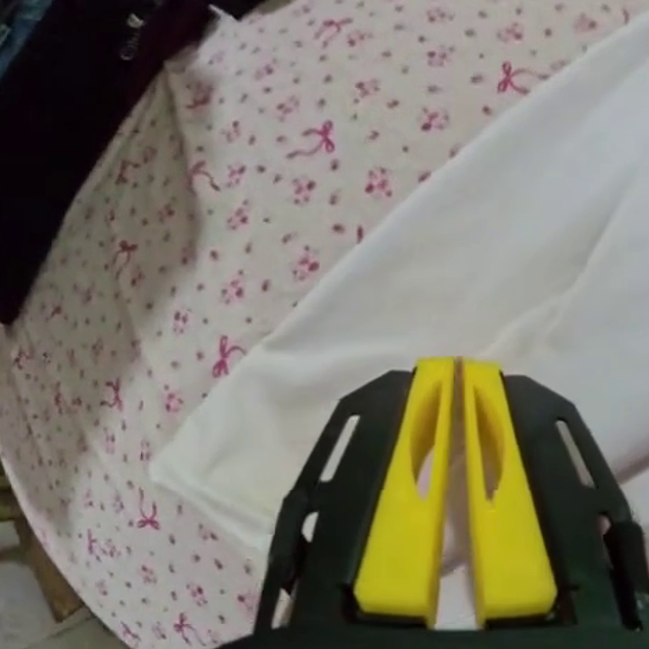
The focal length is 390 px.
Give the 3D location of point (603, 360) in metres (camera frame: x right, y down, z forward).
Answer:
(0.124, 0.015, 0.145)

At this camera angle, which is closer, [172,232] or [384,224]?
[384,224]

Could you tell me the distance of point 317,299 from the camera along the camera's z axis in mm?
224

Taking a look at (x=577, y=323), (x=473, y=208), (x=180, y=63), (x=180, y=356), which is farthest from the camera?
(x=180, y=63)

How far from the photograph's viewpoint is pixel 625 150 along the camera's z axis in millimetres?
160

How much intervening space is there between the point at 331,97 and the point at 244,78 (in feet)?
0.313

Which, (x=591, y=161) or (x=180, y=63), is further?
(x=180, y=63)

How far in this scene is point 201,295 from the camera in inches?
10.69

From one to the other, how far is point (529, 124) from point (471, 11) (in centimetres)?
11.7

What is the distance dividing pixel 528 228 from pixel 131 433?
1.014ft

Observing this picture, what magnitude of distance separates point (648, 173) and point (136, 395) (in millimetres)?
369

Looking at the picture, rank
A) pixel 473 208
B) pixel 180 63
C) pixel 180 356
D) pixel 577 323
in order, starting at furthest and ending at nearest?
pixel 180 63 > pixel 180 356 > pixel 473 208 > pixel 577 323

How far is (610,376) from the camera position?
14.3 centimetres

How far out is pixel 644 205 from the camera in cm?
14.9

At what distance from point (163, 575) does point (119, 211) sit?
301 millimetres

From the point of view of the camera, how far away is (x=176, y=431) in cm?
26.9

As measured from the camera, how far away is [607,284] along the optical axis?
0.153 m

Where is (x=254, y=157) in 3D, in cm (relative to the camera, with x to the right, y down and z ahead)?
(-5.4, -11.7, 27.2)

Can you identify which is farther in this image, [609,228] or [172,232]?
[172,232]

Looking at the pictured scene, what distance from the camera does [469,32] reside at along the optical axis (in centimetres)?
21.7

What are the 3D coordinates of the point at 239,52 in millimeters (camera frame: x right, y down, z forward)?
(-92, -236, 310)

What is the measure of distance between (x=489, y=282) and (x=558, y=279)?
0.036 m

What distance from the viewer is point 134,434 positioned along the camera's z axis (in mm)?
290
